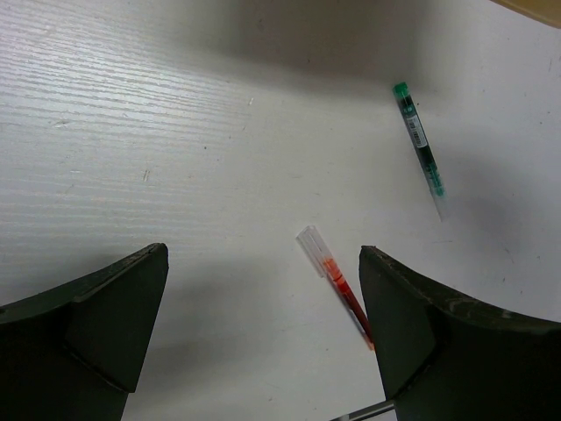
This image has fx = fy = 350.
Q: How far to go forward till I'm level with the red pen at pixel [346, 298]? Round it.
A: 4 centimeters.
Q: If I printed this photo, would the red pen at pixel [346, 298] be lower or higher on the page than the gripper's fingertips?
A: Lower.
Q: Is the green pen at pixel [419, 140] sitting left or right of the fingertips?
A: Right.
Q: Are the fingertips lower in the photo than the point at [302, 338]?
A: No.
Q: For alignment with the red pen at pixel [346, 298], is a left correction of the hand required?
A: No.
